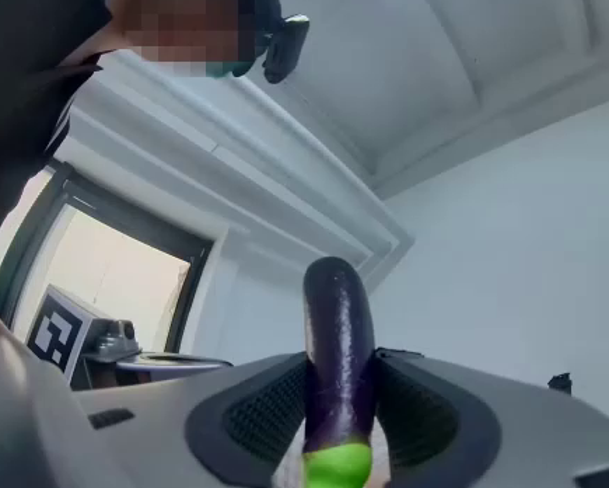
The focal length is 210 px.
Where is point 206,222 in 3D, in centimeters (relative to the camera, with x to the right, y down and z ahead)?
(-53.0, -11.7, 111.9)

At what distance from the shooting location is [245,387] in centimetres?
6.6

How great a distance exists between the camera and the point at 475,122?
1.017 m

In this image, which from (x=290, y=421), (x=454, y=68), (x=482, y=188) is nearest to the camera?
(x=290, y=421)

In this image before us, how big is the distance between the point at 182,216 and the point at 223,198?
10.07 inches

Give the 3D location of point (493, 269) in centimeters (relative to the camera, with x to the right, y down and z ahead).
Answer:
(86.6, 12.0, 73.9)

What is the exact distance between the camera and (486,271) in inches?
30.17

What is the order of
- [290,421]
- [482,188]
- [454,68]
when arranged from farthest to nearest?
[454,68] → [482,188] → [290,421]

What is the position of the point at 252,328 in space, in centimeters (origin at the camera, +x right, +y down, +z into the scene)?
(-26.8, 42.2, 102.7)

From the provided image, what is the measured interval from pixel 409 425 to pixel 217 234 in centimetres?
123.3

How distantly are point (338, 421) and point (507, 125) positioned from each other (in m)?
1.603

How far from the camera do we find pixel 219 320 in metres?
0.917

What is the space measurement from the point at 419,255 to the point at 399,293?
25.5cm

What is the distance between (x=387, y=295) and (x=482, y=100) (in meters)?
1.579

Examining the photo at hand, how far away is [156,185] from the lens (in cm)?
93.5

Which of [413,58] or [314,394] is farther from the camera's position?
[413,58]

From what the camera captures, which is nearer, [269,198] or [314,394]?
[314,394]

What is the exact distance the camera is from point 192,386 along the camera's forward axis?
0.065 metres

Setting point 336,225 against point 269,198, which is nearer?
point 269,198

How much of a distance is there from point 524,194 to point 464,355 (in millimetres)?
846

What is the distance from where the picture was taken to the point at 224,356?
2.957ft

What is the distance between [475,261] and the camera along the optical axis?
2.715 feet

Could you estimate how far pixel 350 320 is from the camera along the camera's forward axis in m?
0.107
